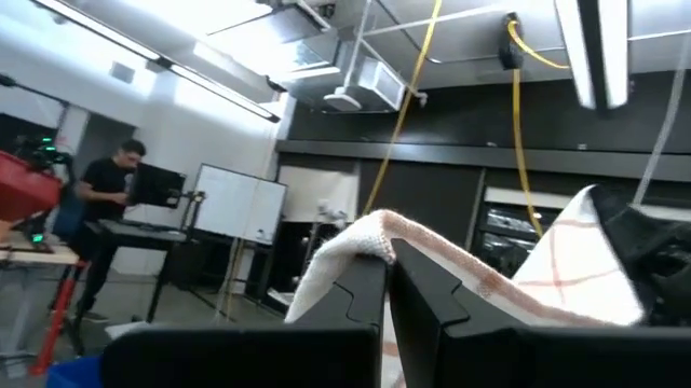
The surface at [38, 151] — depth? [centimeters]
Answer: Roughly 269 centimeters.
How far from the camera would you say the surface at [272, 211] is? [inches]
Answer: Roughly 165 inches.
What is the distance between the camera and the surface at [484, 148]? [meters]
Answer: Roughly 3.43 meters.
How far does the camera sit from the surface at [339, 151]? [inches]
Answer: Roughly 170 inches.
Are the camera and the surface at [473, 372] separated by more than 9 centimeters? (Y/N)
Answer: N.
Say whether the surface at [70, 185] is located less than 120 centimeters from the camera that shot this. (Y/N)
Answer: N.
